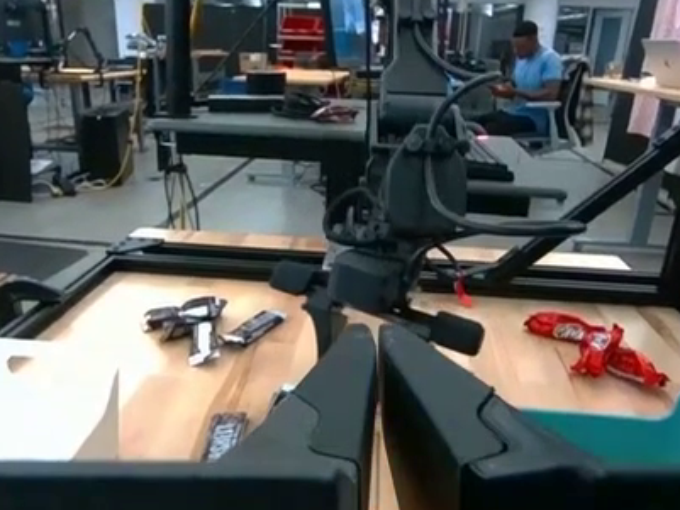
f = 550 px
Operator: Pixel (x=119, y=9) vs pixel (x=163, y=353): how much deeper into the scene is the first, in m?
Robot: 4.060 m
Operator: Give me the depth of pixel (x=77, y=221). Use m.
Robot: 3.630 m
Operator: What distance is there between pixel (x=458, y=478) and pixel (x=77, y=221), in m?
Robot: 3.995 m
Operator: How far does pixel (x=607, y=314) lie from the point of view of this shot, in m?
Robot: 0.668 m
